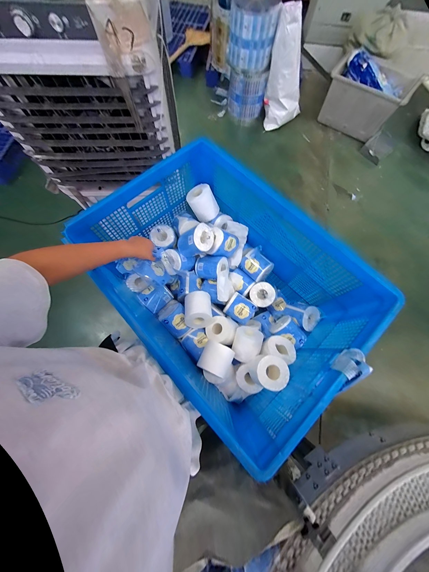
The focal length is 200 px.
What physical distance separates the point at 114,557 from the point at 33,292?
0.331 m

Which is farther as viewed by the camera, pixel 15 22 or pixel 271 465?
pixel 15 22

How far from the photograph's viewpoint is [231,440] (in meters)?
0.416

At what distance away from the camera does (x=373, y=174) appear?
1.958m

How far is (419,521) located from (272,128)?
287.6cm

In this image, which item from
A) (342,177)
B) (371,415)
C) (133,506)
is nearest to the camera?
(133,506)

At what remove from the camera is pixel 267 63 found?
1.803 m

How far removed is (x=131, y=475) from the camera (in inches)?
8.24

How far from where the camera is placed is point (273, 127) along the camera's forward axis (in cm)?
214.6

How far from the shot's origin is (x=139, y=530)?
189 mm

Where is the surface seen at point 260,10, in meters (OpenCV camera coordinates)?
(0.366, -2.203, 1.565)

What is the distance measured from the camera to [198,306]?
73.8 cm

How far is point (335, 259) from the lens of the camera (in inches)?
23.00

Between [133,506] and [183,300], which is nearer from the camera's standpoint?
[133,506]

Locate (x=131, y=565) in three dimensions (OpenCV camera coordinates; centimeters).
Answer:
(-7.3, 24.5, 17.2)

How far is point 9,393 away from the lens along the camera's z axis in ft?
0.611

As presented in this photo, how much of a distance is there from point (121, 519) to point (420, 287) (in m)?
2.402

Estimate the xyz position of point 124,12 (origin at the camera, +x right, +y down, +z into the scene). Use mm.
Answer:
(-251, -763, 546)

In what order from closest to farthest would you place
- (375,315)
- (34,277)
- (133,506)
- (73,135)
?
1. (133,506)
2. (34,277)
3. (375,315)
4. (73,135)

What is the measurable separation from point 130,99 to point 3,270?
2.565 ft

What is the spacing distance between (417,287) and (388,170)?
4.015ft

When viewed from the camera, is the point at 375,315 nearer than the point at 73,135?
Yes

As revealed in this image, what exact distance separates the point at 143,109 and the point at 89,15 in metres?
0.238
